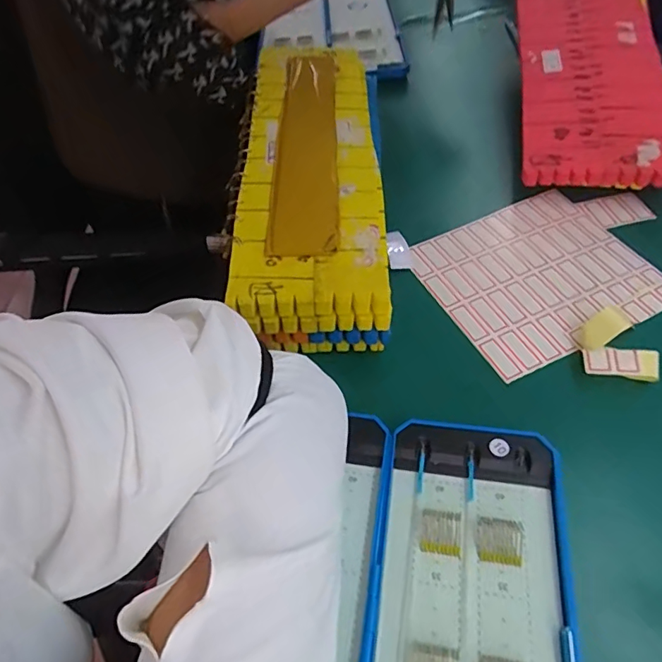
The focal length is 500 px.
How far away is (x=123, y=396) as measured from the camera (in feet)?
0.587

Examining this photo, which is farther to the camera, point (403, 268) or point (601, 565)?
point (403, 268)

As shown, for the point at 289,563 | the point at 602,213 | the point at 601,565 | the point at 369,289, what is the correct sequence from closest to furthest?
the point at 289,563
the point at 601,565
the point at 369,289
the point at 602,213

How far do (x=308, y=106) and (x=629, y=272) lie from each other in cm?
28.5

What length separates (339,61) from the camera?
482mm

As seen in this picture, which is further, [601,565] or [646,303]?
[646,303]

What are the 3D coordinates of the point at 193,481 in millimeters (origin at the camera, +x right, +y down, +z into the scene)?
(-53, 58, 193)

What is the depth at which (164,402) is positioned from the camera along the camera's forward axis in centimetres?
18.4

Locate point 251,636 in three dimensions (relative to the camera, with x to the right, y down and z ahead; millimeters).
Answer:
(-29, 110, 181)

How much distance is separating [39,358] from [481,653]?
0.710 feet

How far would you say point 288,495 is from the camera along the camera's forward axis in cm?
20.5

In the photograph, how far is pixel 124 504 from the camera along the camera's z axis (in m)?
0.174

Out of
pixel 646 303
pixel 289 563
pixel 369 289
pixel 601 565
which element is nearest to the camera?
pixel 289 563

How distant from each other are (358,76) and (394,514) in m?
0.399

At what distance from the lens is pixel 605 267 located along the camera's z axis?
1.183ft

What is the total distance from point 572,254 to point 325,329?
0.655ft

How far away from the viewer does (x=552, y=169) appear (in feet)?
1.279

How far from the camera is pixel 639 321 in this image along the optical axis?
332 millimetres

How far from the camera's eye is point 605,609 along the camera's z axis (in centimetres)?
22.8

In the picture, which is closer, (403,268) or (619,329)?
(619,329)

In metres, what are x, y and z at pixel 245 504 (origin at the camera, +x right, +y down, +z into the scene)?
(-0.034, 0.069, 0.199)

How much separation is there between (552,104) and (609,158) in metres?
0.078

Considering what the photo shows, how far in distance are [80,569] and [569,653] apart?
203mm
